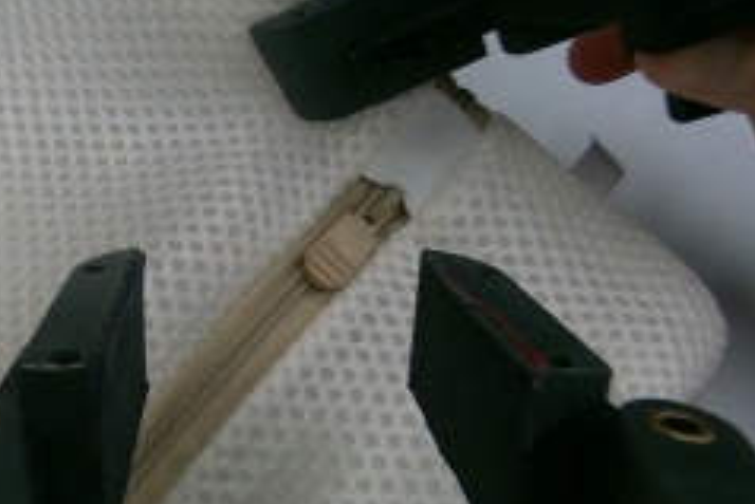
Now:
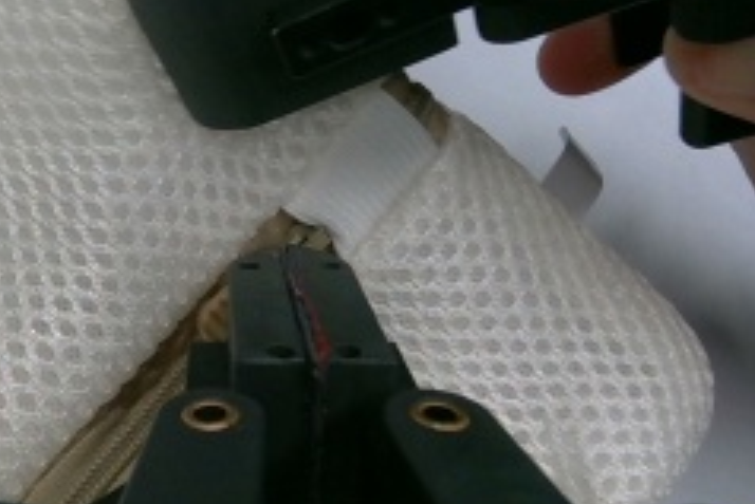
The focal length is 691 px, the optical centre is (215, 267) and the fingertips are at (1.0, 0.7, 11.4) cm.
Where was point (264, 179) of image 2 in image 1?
[348, 150]
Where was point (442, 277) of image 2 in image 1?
[490, 224]
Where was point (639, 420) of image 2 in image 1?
[656, 343]
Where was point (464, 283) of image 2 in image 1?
[508, 230]
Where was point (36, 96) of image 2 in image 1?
[181, 99]
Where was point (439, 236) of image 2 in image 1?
[486, 194]
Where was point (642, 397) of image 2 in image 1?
[658, 326]
